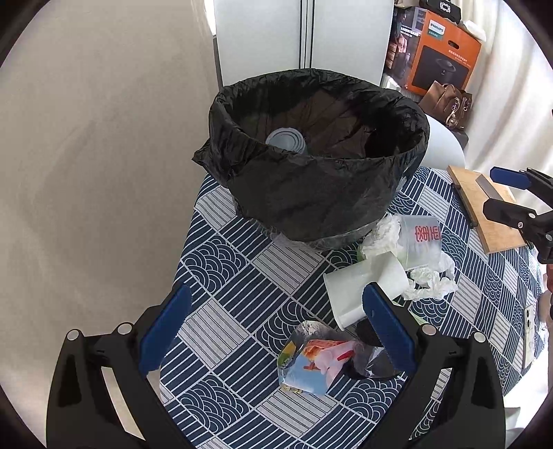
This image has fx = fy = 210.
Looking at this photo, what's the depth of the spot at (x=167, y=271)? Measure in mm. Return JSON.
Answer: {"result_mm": 587}
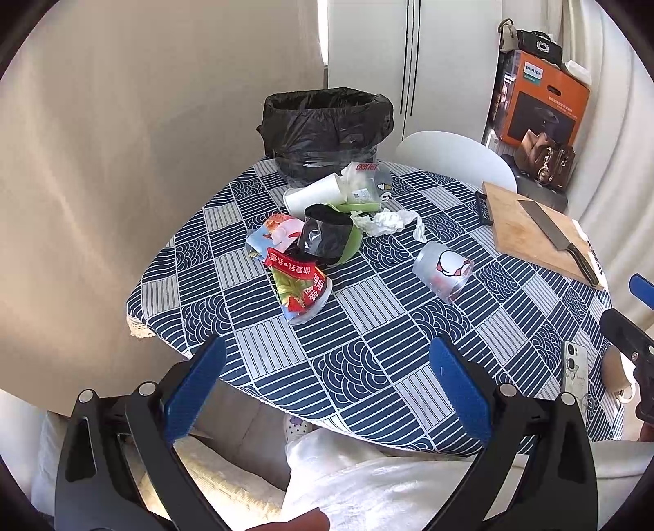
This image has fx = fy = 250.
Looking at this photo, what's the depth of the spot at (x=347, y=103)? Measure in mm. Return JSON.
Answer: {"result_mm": 517}
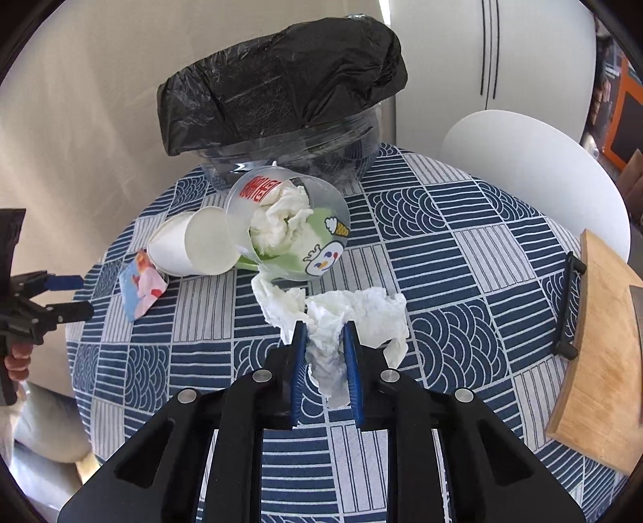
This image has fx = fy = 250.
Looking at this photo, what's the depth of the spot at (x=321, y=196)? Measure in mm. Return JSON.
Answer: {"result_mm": 154}
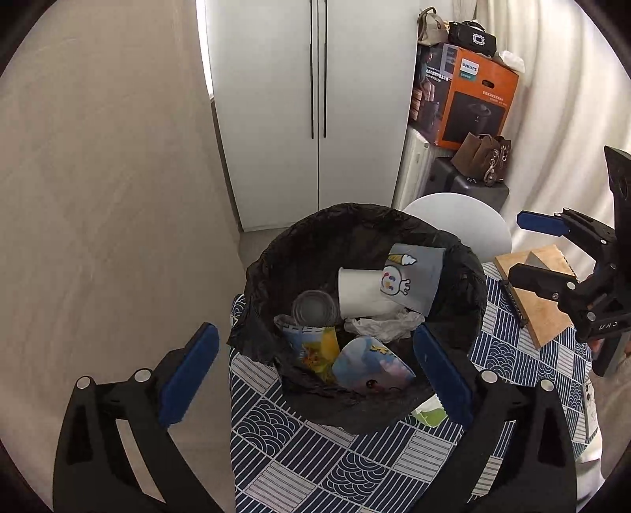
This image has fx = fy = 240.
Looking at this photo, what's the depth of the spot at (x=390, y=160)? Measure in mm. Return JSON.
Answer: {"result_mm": 1291}
